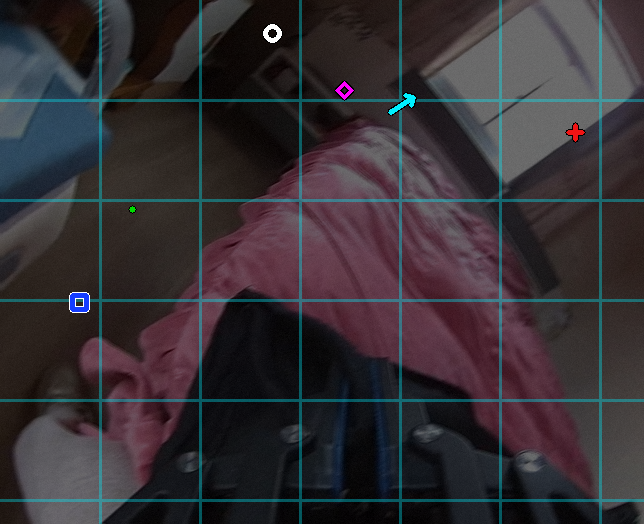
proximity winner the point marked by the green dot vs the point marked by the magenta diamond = the point marked by the green dot
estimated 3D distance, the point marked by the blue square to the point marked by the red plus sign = 2.54 metres
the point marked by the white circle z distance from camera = 1.57 metres
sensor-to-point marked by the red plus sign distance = 1.62 metres
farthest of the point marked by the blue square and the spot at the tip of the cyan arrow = the spot at the tip of the cyan arrow
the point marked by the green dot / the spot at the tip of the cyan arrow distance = 1.51 metres
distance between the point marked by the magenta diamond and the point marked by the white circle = 0.54 metres
